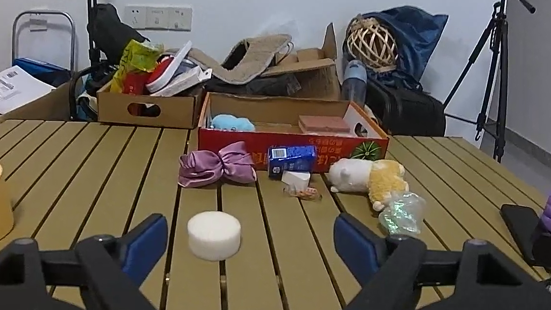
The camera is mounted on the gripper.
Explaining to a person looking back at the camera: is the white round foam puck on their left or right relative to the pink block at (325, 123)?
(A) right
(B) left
(A)
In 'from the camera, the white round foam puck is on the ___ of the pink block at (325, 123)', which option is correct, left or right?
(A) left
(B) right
(A)
